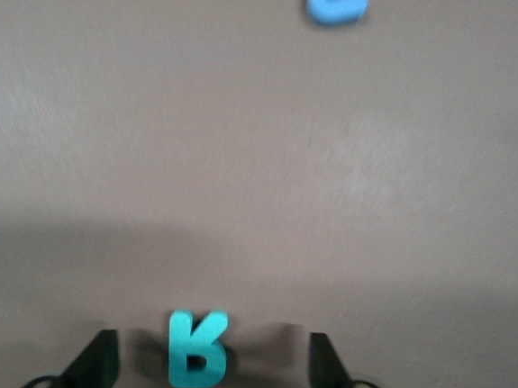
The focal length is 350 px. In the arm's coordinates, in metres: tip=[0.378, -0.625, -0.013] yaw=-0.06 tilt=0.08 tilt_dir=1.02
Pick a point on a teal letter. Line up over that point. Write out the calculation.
Teal letter: at (196, 351)
Spot straight below the gripper: (214, 351)
Error right in the image ≈ -0.007 m
Error up in the image ≈ 0.004 m
Image right, in the arm's axes = (cos(yaw), sin(yaw)) = (cos(-0.06), sin(-0.06)) = (0.998, -0.060)
Image up, in the arm's axes = (-sin(yaw), cos(yaw)) = (0.060, 0.998)
Move = error right * image right + error up * image up = -0.007 * (0.998, -0.060) + 0.004 * (0.060, 0.998) = (-0.007, 0.004) m
Target = tip + move = (0.378, -0.625) + (-0.007, 0.004) = (0.371, -0.621) m
Distance to move = sqrt((-0.007)^2 + 0.004^2) = 0.008 m
Lined up already (within 0.02 m)? 0.008 < 0.02, so yes
